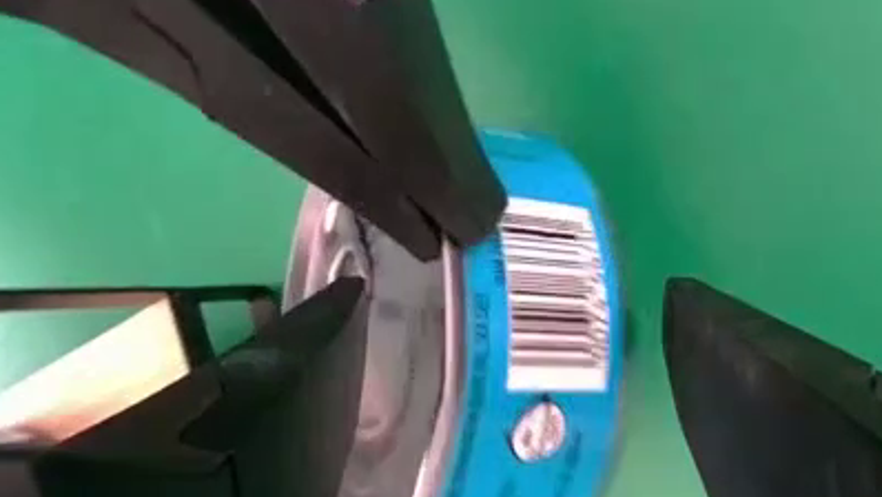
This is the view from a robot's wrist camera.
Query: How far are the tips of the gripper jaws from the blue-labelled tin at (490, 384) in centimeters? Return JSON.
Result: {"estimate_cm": 1.3}
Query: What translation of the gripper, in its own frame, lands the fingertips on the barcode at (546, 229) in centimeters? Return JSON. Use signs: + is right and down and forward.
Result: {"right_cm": 0.4, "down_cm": -1.0, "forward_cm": 0.7}
